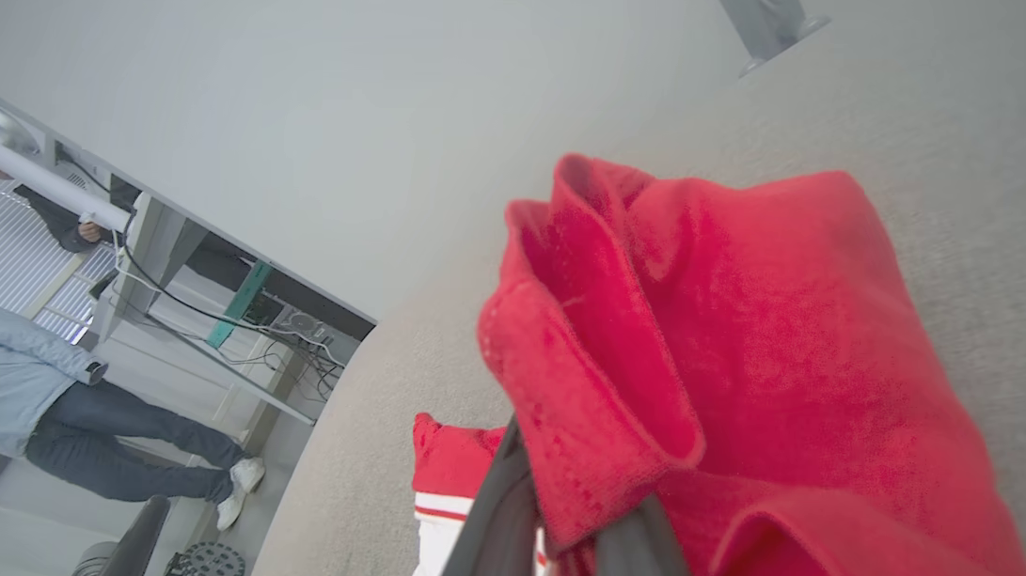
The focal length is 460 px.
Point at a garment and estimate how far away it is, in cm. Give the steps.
Position in the image: (97, 413)
Opposite edges: (116, 499), (157, 406)
Span in the image = sqrt((157 - 116)^2 + (499 - 406)^2) = 102 px
Actual span: about 34.9 cm
Depth = focal length * actual span / span in the image = 460 * 34.9 / 102 = 157.4 cm
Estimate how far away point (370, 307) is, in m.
1.06
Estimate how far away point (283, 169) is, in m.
0.79
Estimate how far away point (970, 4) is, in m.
0.22
